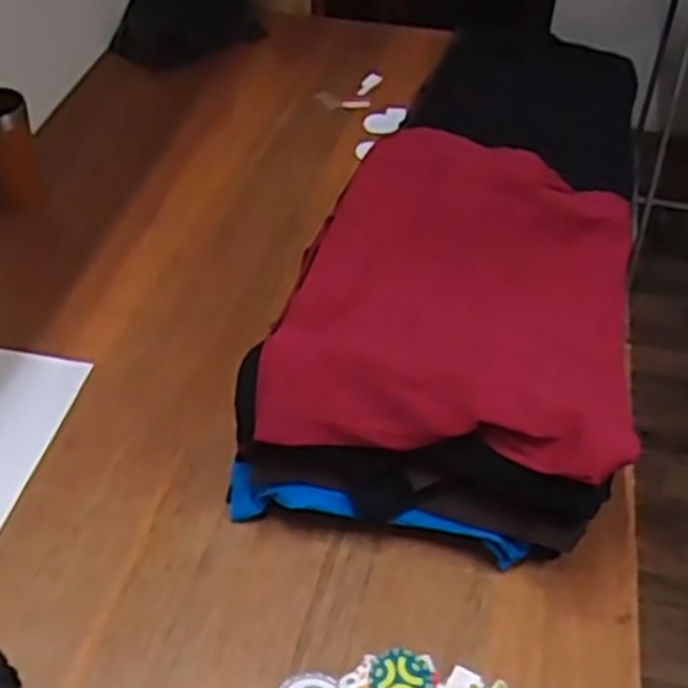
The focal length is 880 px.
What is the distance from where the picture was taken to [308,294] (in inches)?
34.74

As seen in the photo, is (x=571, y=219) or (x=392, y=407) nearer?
(x=392, y=407)

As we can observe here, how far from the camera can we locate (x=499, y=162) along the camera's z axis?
1.071m

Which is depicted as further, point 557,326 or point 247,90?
point 247,90

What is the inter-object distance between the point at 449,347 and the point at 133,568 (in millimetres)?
364

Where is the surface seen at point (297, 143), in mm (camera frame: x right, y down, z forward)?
(-70, -306, 1355)

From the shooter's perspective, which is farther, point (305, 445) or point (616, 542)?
point (616, 542)

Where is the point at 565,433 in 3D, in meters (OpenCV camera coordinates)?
(0.194, 0.078, 0.761)

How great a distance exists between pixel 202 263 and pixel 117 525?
0.401 meters

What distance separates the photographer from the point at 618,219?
109.5 centimetres

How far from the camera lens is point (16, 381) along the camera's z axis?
102.4cm

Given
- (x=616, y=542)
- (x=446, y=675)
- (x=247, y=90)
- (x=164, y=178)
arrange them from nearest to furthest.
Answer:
(x=446, y=675) < (x=616, y=542) < (x=164, y=178) < (x=247, y=90)

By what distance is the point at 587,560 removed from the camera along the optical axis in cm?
86.5

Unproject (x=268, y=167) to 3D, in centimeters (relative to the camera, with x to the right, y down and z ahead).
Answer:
(-11.2, -26.2, 132.3)

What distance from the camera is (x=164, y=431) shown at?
0.963m

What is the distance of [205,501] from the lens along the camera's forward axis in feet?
2.909

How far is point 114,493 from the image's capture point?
35.04 inches

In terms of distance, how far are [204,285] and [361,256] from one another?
0.297 metres

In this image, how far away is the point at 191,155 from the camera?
1299 mm

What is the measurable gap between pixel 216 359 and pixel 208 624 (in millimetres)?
343

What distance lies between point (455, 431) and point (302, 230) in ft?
1.988

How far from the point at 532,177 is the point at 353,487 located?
1.562 ft

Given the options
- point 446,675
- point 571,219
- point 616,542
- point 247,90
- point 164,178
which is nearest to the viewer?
point 446,675
